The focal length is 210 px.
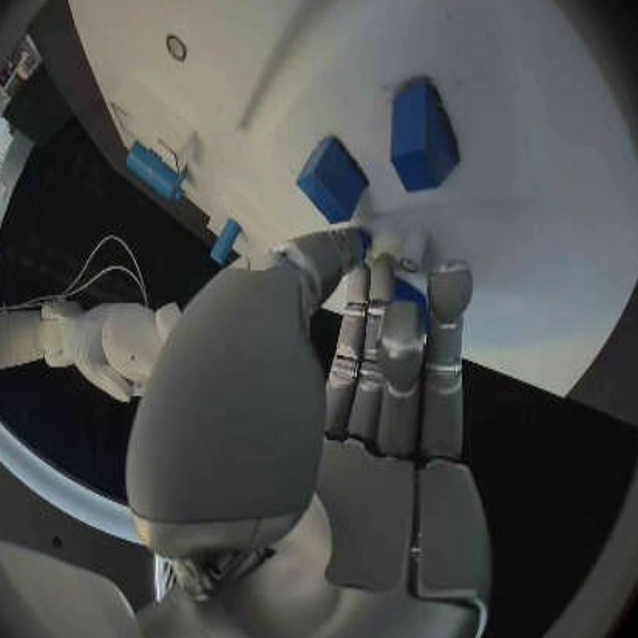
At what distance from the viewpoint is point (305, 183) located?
6.9 centimetres

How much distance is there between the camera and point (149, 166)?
141mm

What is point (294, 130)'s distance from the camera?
74 mm

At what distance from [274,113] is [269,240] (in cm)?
14.2

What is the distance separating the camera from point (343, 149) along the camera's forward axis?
0.07m

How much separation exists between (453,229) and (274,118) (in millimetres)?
82

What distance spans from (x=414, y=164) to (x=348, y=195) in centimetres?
3.4

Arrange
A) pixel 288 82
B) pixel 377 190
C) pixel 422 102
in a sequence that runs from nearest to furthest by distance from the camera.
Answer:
pixel 422 102
pixel 288 82
pixel 377 190

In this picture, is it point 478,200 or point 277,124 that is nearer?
point 478,200

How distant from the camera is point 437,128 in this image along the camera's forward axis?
39 millimetres

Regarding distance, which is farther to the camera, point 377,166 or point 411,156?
point 377,166

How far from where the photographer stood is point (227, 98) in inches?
2.81

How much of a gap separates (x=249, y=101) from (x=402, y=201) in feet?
0.24

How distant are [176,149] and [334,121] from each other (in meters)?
0.12

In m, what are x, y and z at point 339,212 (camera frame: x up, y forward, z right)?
(0.031, 0.074, 0.008)

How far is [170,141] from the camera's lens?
0.10 m

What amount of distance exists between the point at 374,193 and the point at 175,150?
13.2cm

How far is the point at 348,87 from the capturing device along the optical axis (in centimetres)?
4.8

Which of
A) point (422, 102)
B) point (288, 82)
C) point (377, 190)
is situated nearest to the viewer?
point (422, 102)

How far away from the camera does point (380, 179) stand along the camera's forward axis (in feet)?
0.23

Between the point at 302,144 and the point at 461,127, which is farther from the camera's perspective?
the point at 302,144

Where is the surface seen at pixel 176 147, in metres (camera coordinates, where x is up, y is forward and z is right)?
(0.094, 0.104, -0.094)

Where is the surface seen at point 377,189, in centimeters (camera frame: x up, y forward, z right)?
(4.1, 7.6, 2.4)
